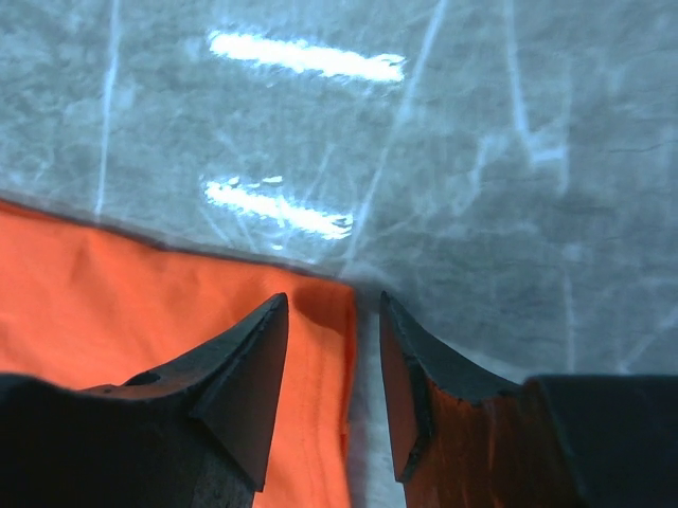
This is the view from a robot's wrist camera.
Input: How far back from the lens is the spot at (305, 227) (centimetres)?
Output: 15.2 cm
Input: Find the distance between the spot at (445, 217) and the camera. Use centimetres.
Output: 13.1 cm
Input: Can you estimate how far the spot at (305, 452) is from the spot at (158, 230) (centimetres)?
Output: 12.1 cm
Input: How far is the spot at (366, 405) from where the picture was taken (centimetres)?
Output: 17.3 cm
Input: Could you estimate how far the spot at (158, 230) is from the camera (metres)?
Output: 0.183 m
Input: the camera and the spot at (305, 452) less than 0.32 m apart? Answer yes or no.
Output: Yes
